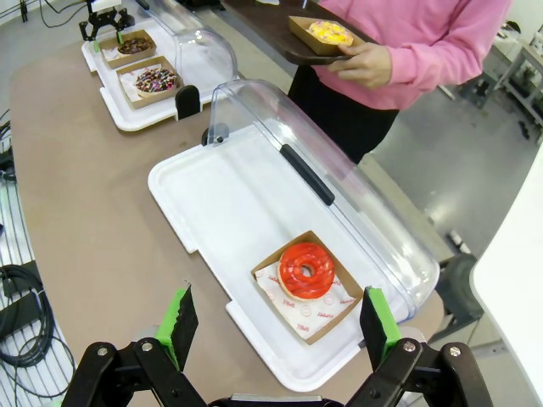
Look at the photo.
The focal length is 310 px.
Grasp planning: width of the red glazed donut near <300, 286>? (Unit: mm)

89 millimeters

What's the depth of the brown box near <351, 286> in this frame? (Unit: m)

0.484 meters

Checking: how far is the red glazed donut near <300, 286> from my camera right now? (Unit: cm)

46.1 centimeters

